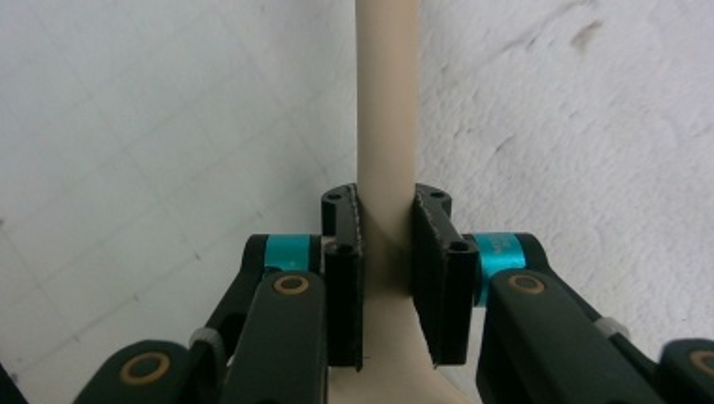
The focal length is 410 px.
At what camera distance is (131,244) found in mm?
127

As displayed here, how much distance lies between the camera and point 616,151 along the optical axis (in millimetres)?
128

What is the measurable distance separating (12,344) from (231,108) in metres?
0.105

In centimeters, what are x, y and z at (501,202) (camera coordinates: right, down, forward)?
(4.4, 0.0, 12.9)

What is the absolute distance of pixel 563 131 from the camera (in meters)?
0.128

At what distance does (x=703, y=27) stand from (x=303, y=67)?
0.395 feet

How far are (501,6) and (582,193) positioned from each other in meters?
0.062

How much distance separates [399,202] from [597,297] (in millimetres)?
83

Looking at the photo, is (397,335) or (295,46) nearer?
(397,335)

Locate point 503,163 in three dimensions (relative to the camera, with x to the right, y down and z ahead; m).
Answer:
(0.045, -0.012, 0.128)

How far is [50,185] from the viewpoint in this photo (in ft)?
0.411

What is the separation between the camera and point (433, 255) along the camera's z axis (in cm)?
7.7

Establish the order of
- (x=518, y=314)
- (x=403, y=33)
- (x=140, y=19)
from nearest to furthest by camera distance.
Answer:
(x=518, y=314) < (x=403, y=33) < (x=140, y=19)

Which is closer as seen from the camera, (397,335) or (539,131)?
(397,335)

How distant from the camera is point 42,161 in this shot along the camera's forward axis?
0.410ft

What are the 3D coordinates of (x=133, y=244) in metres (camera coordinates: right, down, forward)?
(-0.071, 0.014, 0.127)

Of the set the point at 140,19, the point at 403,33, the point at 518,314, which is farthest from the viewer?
the point at 140,19

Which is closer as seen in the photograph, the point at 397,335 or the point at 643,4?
the point at 397,335

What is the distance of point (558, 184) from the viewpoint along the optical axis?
5.06 inches

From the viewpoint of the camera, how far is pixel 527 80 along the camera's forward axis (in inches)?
4.99

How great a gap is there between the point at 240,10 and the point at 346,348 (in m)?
0.104

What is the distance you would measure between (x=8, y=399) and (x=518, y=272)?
0.528ft

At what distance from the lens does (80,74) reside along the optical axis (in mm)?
124
